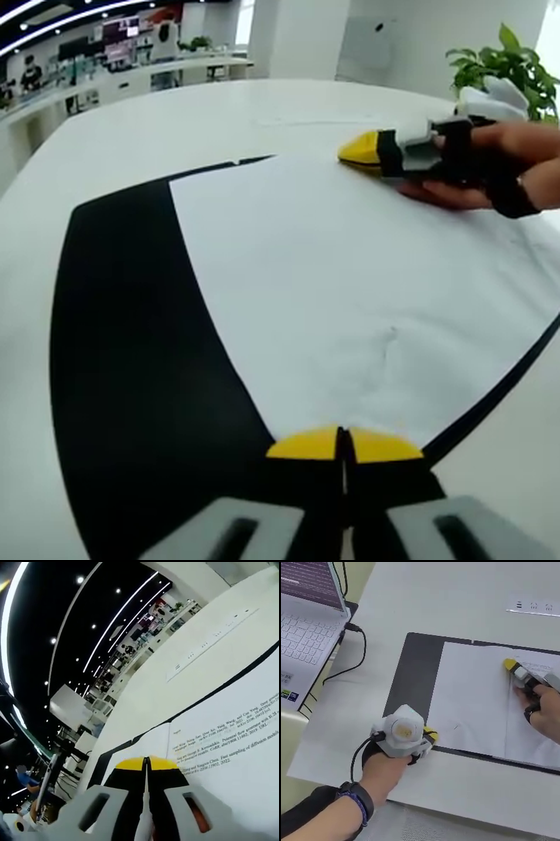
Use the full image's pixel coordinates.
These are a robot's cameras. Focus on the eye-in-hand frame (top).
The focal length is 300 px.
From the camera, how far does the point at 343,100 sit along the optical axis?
64.5cm

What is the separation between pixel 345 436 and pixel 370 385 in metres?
0.04

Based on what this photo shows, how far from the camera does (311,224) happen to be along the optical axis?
0.728ft

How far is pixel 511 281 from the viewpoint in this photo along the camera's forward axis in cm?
17.7

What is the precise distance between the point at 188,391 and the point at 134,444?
3.9 centimetres

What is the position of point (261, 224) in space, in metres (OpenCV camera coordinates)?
(-0.015, -0.041, 0.222)

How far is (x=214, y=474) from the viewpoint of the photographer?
4.13 inches

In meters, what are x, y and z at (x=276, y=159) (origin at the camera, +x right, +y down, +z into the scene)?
(-0.007, -0.131, 0.310)

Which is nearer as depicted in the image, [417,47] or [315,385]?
[315,385]

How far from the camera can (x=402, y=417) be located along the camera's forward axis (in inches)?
4.64

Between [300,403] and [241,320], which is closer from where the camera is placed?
[300,403]

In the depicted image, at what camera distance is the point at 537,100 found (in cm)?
44.0

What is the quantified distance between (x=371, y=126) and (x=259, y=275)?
42.9 centimetres

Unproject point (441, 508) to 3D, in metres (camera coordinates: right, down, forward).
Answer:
(0.036, 0.056, 0.048)

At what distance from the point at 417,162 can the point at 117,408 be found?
0.899 ft

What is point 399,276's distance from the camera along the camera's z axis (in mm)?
181

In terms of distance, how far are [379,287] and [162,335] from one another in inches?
5.13

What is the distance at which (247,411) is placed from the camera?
0.414ft

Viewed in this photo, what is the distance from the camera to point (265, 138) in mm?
376

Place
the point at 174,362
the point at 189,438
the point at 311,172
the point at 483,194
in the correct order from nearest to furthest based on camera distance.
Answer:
1. the point at 189,438
2. the point at 174,362
3. the point at 483,194
4. the point at 311,172

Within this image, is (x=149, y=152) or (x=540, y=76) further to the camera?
(x=540, y=76)

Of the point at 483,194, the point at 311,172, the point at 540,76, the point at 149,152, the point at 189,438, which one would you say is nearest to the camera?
the point at 189,438
